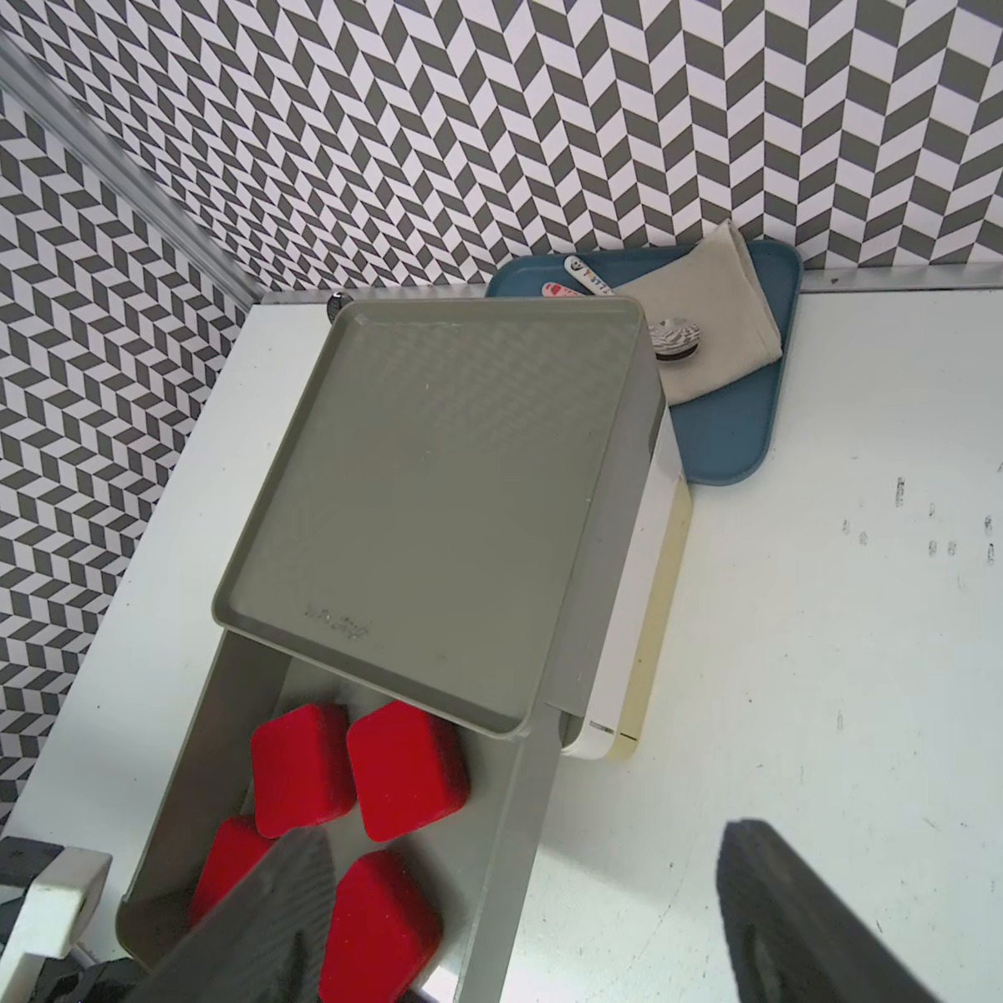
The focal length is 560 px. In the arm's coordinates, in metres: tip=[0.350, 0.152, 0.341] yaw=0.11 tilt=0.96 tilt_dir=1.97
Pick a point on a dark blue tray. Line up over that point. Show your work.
Dark blue tray: at (730, 416)
Spot straight below the gripper: (679, 818)
Gap right in the picture ≈ 0.077 m
Gap up in the picture ≈ 0.271 m
Picture right, in the arm's axes = (cos(yaw), sin(yaw)) = (cos(0.11), sin(0.11)) = (0.994, 0.110)
Picture up, in the arm's axes = (-sin(yaw), cos(yaw)) = (-0.110, 0.994)
Move = gap right × picture right + gap up × picture up = 0.077 × (0.994, 0.110) + 0.271 × (-0.110, 0.994) = (0.047, 0.278) m
Goal = tip + move = (0.350, 0.152) + (0.047, 0.278) = (0.397, 0.430) m
Distance to move = √(0.047² + 0.278²) = 0.282 m
Lined up before moving (within 0.02 m)? 0.282 ≥ 0.02, so no
